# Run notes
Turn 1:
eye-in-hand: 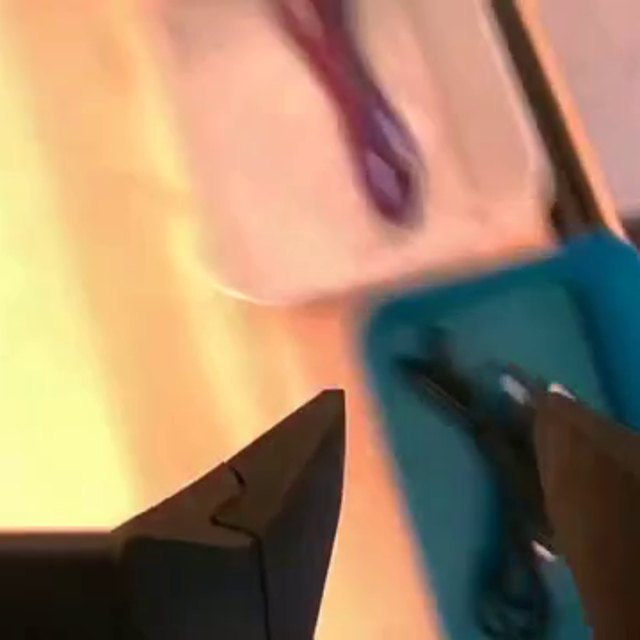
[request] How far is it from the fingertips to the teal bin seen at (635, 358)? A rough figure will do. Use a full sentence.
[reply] From the fingertips, the distance to the teal bin seen at (635, 358) comes to 0.18 m.
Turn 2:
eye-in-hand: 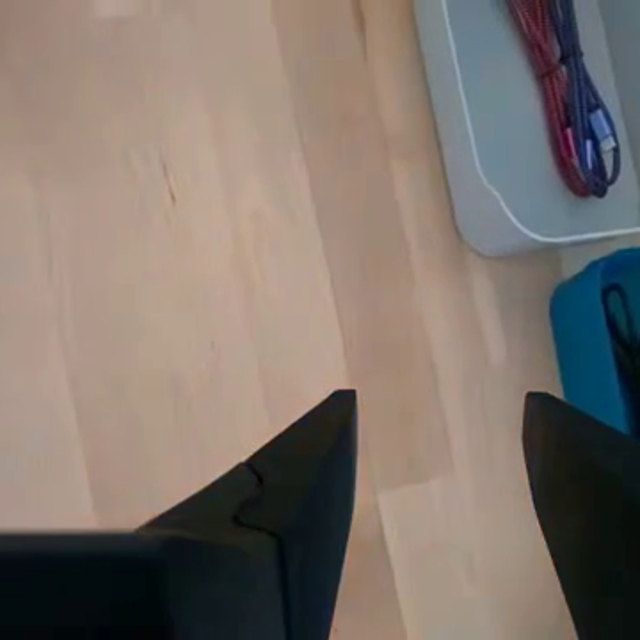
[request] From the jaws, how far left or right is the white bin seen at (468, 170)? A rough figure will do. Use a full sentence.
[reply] The lateral shift required before the jaws line up with the white bin seen at (468, 170) is 0.03 m right.
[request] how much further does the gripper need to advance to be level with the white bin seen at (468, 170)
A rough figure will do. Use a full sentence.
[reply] The approach depth from the fingertips to the white bin seen at (468, 170) is about 0.21 m.
